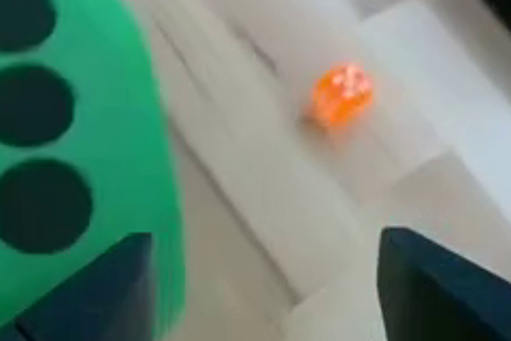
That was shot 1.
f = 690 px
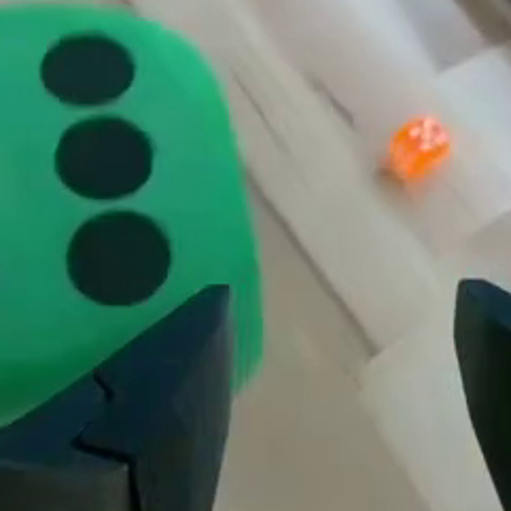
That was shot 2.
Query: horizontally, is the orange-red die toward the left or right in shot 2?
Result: right
